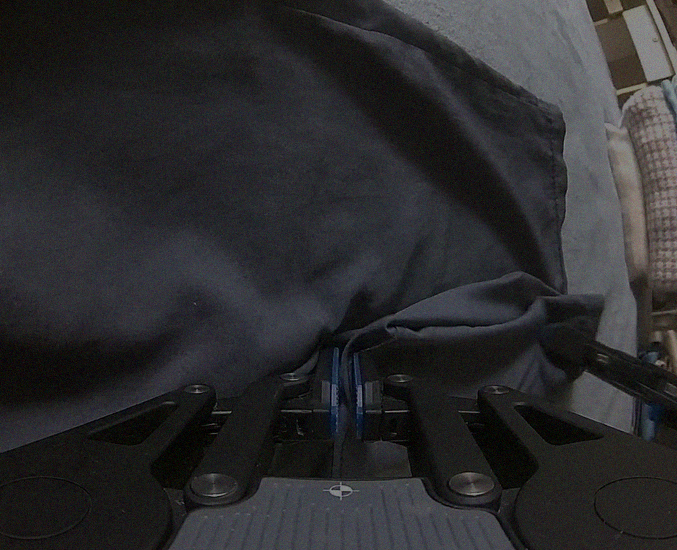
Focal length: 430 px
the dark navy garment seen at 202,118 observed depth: 11.7 centimeters
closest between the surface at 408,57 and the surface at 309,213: the surface at 309,213
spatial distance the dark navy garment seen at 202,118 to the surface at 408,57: 10.2 centimeters
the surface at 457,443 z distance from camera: 7.2 centimeters
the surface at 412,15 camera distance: 19.7 centimeters
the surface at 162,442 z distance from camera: 7.2 centimeters
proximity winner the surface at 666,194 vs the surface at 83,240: the surface at 83,240
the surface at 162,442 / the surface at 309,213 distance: 9.1 centimeters
